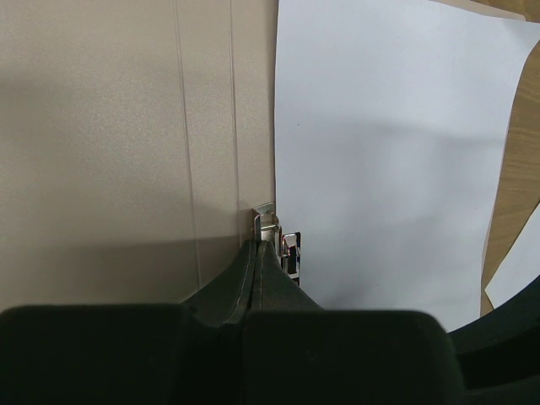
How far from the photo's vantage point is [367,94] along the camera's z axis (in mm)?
170

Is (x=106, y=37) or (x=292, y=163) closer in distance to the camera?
(x=106, y=37)

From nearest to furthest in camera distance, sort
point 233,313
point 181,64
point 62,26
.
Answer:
point 233,313, point 62,26, point 181,64

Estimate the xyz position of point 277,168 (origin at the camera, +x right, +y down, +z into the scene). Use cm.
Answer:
(0.2, -1.7, 15.1)

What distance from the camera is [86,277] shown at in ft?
0.39

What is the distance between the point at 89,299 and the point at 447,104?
0.731 ft

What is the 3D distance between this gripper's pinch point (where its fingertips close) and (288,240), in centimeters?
1.9

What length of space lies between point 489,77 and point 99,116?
24.8cm

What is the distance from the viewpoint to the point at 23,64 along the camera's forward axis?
0.10 metres

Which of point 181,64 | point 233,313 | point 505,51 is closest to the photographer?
point 233,313

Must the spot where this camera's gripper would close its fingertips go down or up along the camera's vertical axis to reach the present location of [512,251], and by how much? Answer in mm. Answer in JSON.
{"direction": "down", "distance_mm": 26}

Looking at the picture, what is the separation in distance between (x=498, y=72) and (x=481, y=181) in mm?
79

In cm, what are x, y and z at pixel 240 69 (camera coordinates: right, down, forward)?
(-1.2, -5.5, 13.1)

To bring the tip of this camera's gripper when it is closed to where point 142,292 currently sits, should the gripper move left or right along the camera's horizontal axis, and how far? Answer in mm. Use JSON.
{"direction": "left", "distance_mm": 45}

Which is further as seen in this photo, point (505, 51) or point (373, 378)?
point (505, 51)

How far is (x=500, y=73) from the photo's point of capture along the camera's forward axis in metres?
0.23

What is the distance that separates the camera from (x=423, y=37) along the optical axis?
18.3 centimetres

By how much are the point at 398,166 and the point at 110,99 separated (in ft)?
0.51

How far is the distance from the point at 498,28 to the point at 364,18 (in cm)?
12.7

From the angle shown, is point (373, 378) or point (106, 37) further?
point (106, 37)

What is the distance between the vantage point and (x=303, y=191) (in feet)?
0.53

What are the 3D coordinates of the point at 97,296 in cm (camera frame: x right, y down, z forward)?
(-6.5, 3.3, 12.2)

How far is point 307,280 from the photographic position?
17.7cm

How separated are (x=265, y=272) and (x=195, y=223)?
1.85 inches

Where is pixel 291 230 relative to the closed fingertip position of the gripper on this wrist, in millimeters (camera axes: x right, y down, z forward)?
(16, -7, 14)

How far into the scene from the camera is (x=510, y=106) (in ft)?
0.83

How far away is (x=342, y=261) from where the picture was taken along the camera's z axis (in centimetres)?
18.9
